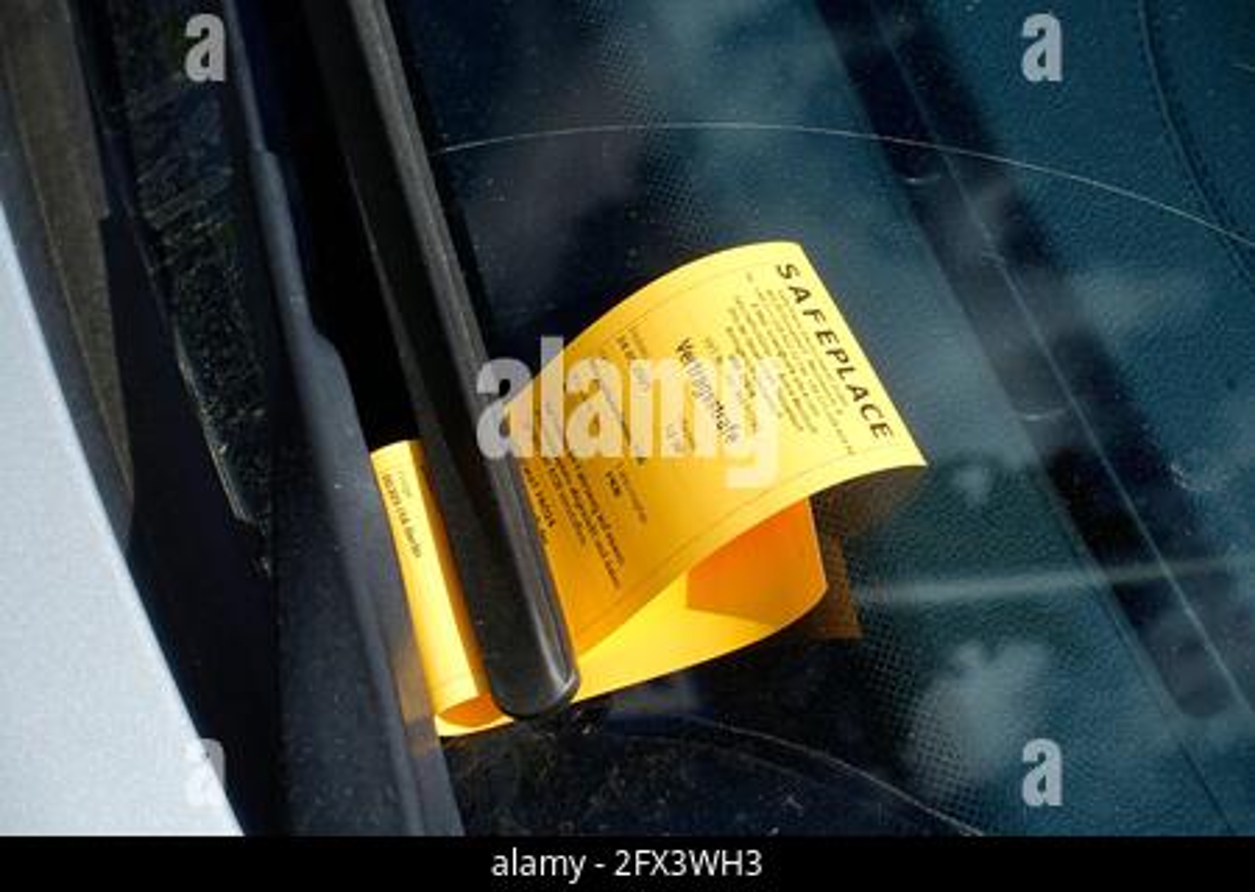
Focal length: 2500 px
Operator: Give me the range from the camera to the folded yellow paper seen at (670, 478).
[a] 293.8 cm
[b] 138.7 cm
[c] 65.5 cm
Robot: c
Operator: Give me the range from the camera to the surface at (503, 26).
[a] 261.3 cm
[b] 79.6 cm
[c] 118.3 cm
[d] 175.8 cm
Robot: b
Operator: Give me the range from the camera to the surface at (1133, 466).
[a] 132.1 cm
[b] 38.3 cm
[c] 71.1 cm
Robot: c
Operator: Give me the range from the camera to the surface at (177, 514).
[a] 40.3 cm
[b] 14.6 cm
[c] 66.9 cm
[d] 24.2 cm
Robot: c
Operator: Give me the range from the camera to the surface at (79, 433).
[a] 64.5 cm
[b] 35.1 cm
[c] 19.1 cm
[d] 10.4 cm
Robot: a
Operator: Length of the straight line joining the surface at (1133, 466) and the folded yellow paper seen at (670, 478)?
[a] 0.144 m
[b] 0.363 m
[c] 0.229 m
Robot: a
